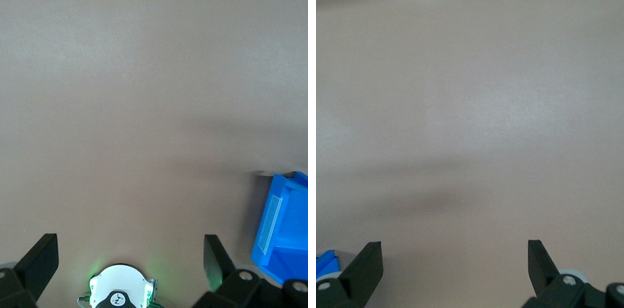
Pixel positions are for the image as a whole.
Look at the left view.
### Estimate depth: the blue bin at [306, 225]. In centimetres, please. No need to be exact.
66 centimetres

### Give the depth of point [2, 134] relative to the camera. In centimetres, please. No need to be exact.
60 centimetres

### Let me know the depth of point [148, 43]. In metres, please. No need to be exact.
0.54 metres

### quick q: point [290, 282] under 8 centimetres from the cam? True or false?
False

